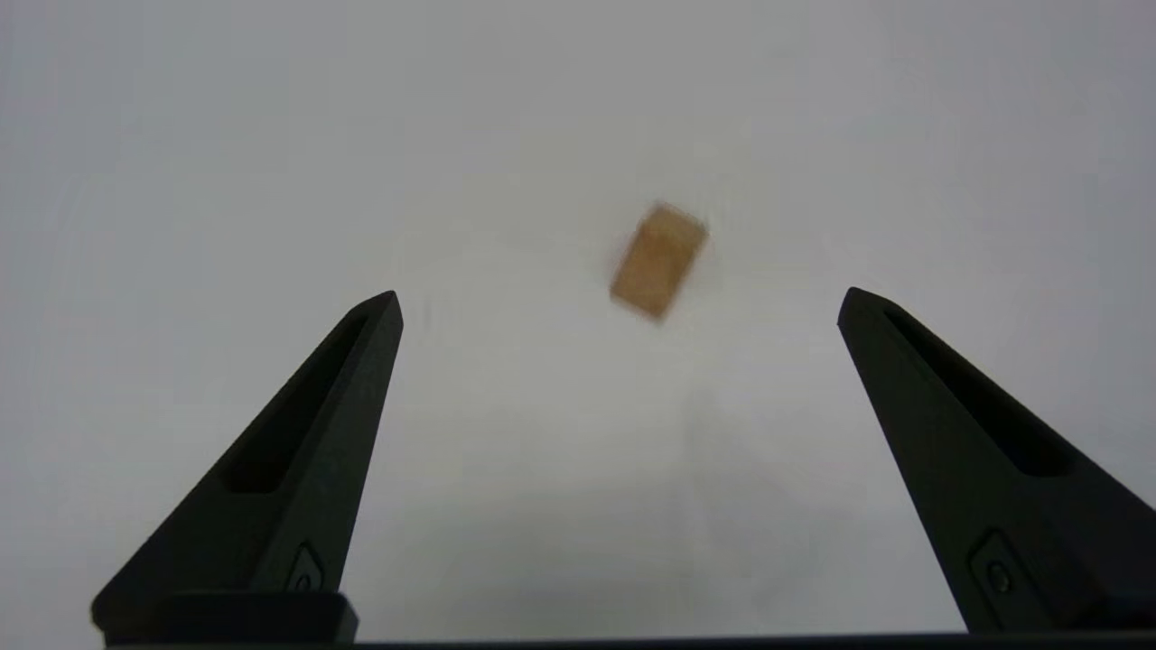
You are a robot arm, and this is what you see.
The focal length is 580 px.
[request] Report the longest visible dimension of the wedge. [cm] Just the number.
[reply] 4.7
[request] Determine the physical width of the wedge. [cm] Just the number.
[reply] 2.6
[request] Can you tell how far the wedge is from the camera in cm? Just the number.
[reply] 22.9
